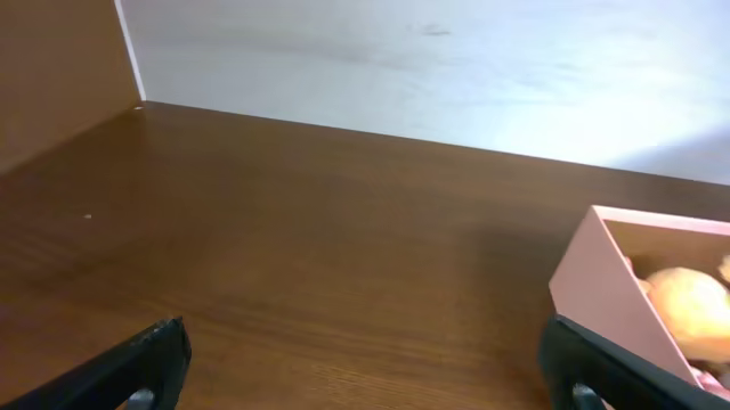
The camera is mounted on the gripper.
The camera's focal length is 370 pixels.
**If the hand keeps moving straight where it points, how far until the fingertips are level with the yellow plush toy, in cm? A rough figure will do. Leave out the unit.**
14

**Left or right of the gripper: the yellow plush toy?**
right

